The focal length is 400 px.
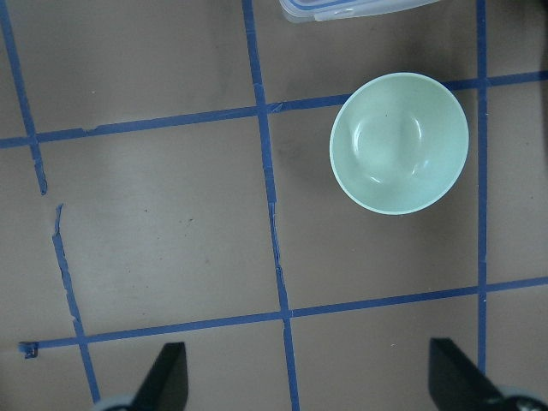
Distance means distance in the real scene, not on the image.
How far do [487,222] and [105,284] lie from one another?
44.9 centimetres

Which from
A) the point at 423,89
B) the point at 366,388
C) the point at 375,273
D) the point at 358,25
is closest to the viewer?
the point at 423,89

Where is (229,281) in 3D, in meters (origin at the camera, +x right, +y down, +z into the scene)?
(-0.053, 0.087, 0.466)

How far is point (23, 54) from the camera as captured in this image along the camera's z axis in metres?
0.40

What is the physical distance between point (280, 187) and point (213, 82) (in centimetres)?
13.1

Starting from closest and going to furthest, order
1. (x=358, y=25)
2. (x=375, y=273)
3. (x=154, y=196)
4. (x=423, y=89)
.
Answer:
(x=423, y=89)
(x=358, y=25)
(x=154, y=196)
(x=375, y=273)

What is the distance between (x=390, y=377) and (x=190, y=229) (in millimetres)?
311

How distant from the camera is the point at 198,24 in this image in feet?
1.32

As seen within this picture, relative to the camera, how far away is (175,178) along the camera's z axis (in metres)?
0.44

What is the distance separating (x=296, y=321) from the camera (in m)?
0.48

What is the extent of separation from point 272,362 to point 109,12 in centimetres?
43.1

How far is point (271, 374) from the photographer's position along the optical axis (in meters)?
0.50

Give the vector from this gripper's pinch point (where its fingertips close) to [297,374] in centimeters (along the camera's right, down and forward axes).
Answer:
(1.6, 15.2, 33.7)

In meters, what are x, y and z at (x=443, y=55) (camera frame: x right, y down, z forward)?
(0.177, -0.159, 0.416)

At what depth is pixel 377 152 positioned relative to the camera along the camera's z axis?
1.421ft

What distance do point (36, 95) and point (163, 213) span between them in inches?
6.99

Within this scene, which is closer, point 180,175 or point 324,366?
point 180,175

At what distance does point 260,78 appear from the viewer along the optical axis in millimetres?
416

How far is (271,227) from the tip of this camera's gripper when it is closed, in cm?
29.5

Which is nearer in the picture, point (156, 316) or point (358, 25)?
point (358, 25)

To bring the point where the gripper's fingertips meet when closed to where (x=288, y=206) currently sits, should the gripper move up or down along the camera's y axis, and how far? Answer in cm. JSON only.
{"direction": "up", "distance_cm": 5.8}

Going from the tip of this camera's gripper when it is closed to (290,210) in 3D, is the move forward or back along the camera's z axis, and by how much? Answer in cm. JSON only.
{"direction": "forward", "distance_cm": 28.9}

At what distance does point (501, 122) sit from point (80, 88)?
1.479ft

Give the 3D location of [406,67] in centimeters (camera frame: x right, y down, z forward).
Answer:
(13.8, -14.7, 41.8)

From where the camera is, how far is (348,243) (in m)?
0.46

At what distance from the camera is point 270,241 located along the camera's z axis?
45.7 centimetres

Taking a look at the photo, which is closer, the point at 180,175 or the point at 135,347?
the point at 180,175
